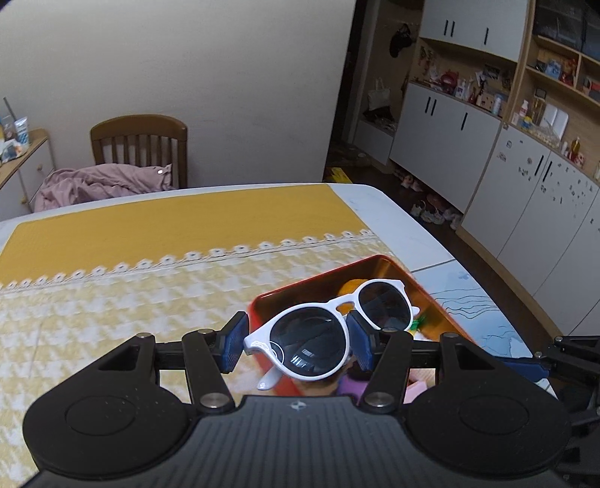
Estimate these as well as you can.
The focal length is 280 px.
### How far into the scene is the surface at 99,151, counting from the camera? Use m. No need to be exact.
0.87 m.

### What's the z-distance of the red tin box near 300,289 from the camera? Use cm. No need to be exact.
28 cm.

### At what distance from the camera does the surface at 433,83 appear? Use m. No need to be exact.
2.01 m.

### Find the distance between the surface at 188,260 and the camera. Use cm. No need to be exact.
36 cm.

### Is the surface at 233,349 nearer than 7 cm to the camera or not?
No.

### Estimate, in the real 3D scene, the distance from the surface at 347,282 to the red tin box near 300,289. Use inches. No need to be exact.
2 in.

